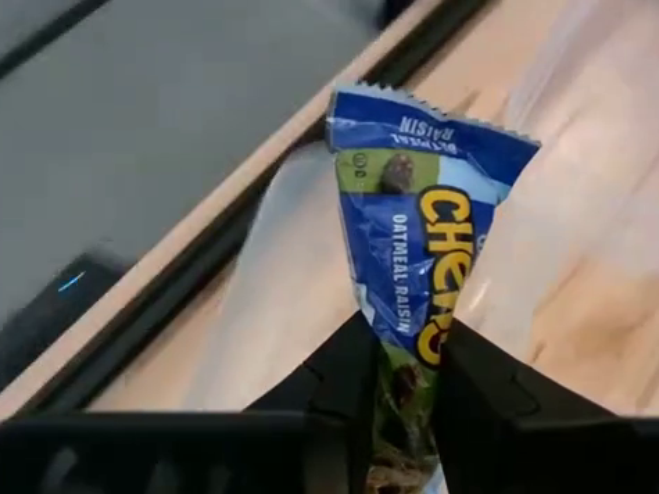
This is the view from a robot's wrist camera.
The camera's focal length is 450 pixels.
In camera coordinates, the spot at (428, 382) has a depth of 8.0 cm.
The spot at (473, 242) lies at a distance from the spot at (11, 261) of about 139.9 cm.
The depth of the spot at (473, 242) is 7.9 cm.
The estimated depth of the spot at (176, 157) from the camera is 128.3 cm.
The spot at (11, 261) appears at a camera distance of 120.0 cm.
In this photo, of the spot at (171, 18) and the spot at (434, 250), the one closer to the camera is the spot at (434, 250).
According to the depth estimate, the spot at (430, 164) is 8.1 cm from the camera.
